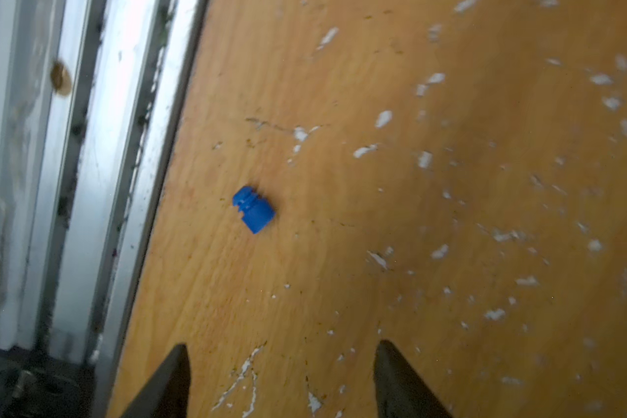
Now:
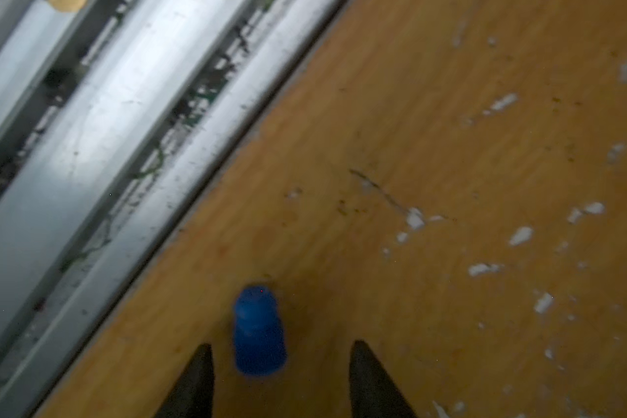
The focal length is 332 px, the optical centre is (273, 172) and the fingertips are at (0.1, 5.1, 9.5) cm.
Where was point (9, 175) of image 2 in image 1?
[74, 188]
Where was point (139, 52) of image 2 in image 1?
[105, 102]
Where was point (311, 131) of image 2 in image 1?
[213, 105]
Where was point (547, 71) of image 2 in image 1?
[353, 1]
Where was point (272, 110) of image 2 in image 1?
[187, 102]
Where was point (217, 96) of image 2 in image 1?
[153, 107]
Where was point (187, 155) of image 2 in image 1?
[149, 145]
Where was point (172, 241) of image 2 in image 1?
[163, 195]
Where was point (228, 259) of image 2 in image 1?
[196, 196]
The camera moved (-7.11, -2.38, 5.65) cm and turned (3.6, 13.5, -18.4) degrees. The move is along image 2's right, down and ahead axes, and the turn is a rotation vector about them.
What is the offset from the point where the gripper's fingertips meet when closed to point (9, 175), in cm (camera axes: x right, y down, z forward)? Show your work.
In image 1: (74, 188)
Lens distortion: small
With the camera's turn undone = (74, 188) rotated by (-3.6, -13.5, 18.4) degrees = (-48, 123)
Shift in x = -48 - 9 = -57 px
Pixels from centre = -48 - 273 = -321 px
Depth = (focal length * move right - pixels from centre * move ahead) / shift = (332 * (-7.11) - (-321) * 5.65) / (-57) = (-2360.52 - (-1813.65)) / (-57) = -546.87 / (-57) = 9.6 cm
Right of the camera = (x - centre x) * depth / focal length = (9 - 273) * 9.6 / 332 = -7.6 cm
Down from the camera = (y - centre y) * depth / focal length = (175 - 172) * 9.6 / 332 = 0.1 cm
Offset = (right, down, depth) - fingertips = (-7.6, 0.1, 9.6) - (0.1, 5.1, 9.5) = (-7.7, -5.0, 0.1) cm
Would the fingertips close on that exact spot? no
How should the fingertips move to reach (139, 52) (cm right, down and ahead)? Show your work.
In image 1: (105, 102)
Lens distortion: small
With the camera's turn undone = (105, 102) rotated by (-3.6, -13.5, 18.4) degrees = (31, 45)
Shift in x = 31 - 139 = -108 px
Pixels from centre = 31 - 273 = -242 px
Depth = (focal length * move right - pixels from centre * move ahead) / shift = (332 * (-7.11) - (-242) * 5.65) / (-108) = (-2360.52 - (-1367.3)) / (-108) = -993.22 / (-108) = 9.2 cm
Right of the camera: about -3.7 cm
Down from the camera: about -3.1 cm
Offset = (right, down, depth) - fingertips = (-3.7, -3.1, 9.2) - (0.1, 5.1, 9.5) = (-3.8, -8.2, -0.3) cm
Would the fingertips close on that exact spot? no
